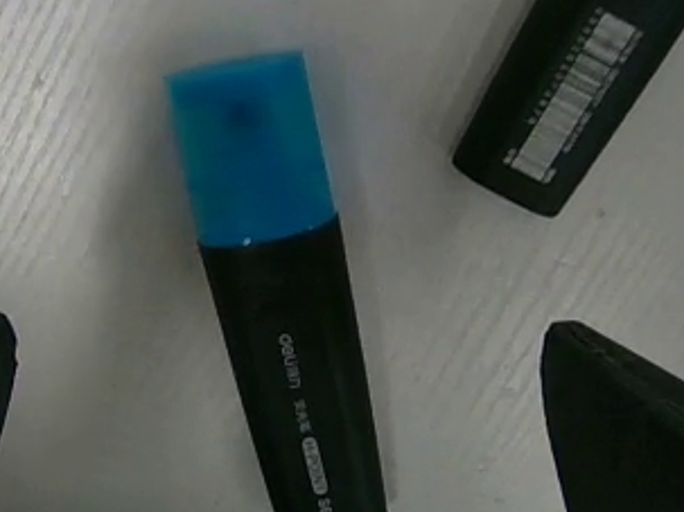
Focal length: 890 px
What does the blue cap located at <247, 125> measure across?
Options: 11.1 cm | 2.6 cm | 5.3 cm
2.6 cm
Estimate the distance that separates the blue cap located at <247, 125> and the blue-capped highlighter located at <272, 237>.
2.1 cm
Give me the depth of the blue-capped highlighter located at <272, 237>.
Options: 16.3 cm | 9.6 cm
16.3 cm
